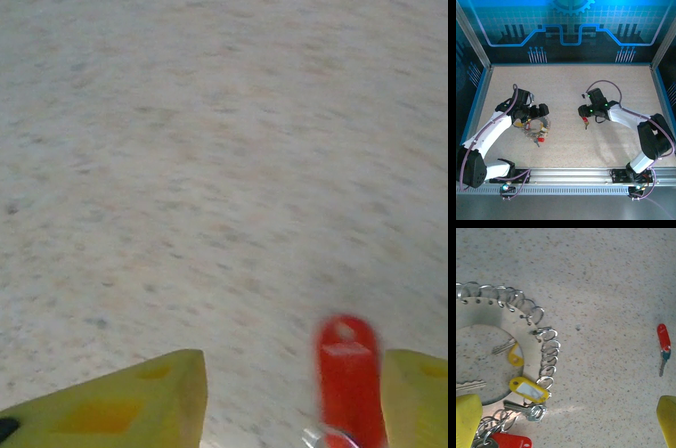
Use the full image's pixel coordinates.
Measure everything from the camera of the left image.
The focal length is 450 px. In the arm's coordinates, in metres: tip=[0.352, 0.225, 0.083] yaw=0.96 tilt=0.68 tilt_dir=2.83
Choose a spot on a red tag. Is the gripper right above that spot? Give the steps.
Red tag: pixel (348, 383)
Spot straight below the gripper: (337, 337)
Gap right in the picture ~ 0.003 m
Gap up in the picture ~ -0.015 m
Picture right, in the arm's axes = (cos(yaw), sin(yaw)) = (cos(0.96), sin(0.96)) = (0.574, 0.819)
Picture up, in the arm's axes = (-sin(yaw), cos(yaw)) = (-0.819, 0.574)
Move = gap right * picture right + gap up * picture up = 0.003 * (0.574, 0.819) + (-0.015) * (-0.819, 0.574) = (0.014, -0.006) m
Target = tip + move = (0.352, 0.225) + (0.014, -0.006) = (0.366, 0.219) m
Length of the move = sqrt(0.014**2 + (-0.006)**2) = 0.015 m
Lined up (within 0.02 m)? 0.015 < 0.02, so yes
